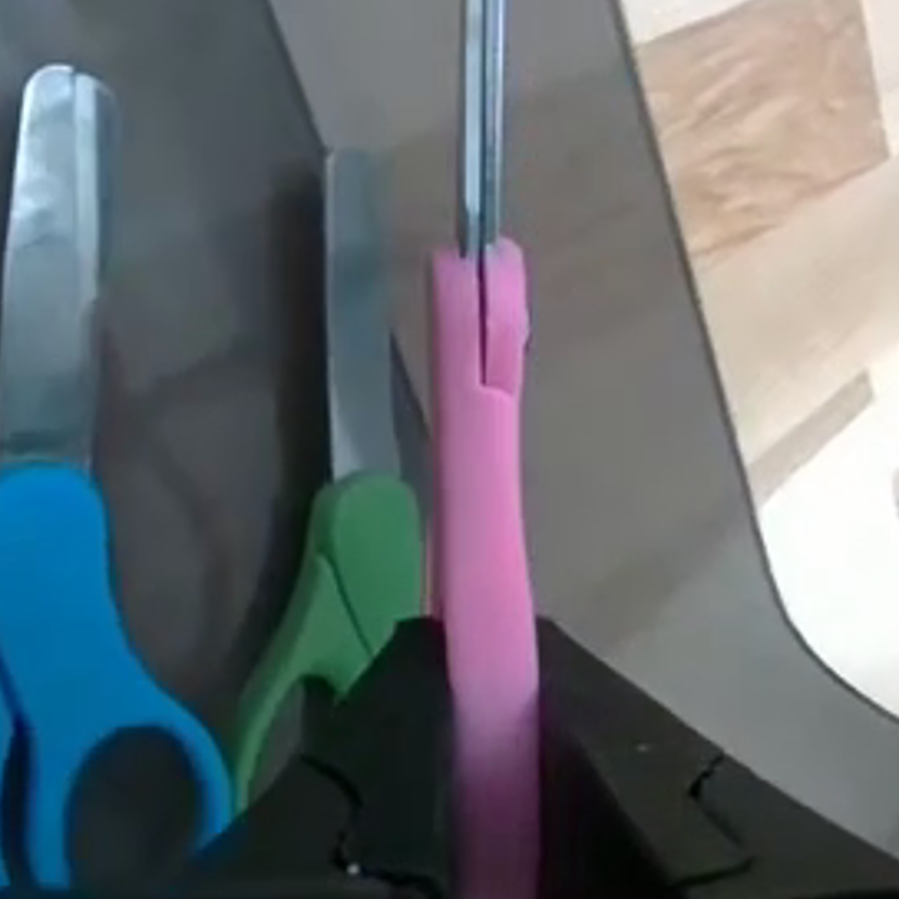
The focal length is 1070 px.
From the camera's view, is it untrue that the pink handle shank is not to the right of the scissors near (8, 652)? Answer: yes
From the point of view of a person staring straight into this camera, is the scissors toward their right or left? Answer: right
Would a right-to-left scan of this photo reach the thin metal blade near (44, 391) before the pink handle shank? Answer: no
